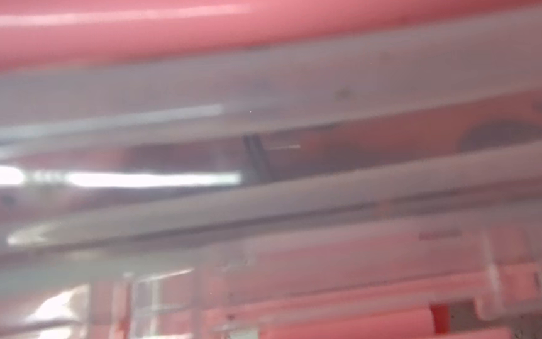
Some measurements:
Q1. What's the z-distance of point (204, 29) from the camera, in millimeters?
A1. 48 millimeters

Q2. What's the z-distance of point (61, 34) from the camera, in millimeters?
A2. 50 millimeters

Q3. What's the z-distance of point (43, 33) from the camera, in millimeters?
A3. 50 millimeters

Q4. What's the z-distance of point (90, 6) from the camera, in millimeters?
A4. 49 millimeters

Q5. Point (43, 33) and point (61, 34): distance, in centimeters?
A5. 0.2 centimeters

